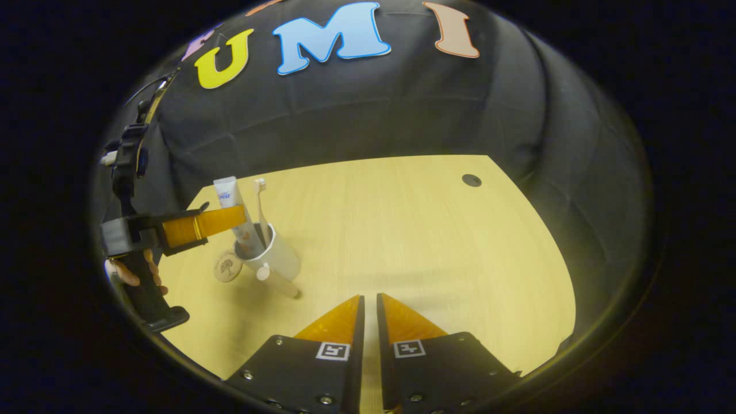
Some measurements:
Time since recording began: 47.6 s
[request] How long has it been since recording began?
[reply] It has been 47.6 seconds since recording began.
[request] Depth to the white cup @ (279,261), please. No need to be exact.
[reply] ~238 mm
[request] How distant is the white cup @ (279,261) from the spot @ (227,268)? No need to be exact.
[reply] ~181 mm
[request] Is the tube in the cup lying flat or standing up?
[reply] Standing up
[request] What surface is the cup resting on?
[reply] The cup is resting on a light, wood-coloured table.
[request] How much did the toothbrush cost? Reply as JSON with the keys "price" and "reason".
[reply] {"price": null, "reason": "The photo doesn't show what it cost, so I can't tell."}
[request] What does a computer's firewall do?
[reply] A firewall monitors network traffic and blocks connections that its rules don't allow.
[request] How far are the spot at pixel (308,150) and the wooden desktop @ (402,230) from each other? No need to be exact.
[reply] ~426 mm
